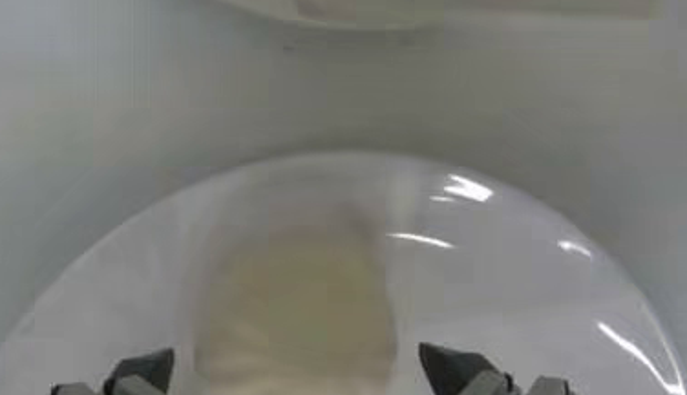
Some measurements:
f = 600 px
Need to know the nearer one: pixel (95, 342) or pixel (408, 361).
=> Pixel (95, 342).
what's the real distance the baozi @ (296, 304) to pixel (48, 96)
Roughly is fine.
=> Around 130 mm.
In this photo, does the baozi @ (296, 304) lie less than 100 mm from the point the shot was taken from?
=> No.
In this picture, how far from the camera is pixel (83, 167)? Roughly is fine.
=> Around 233 mm.
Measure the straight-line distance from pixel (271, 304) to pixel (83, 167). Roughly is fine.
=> Around 94 mm.
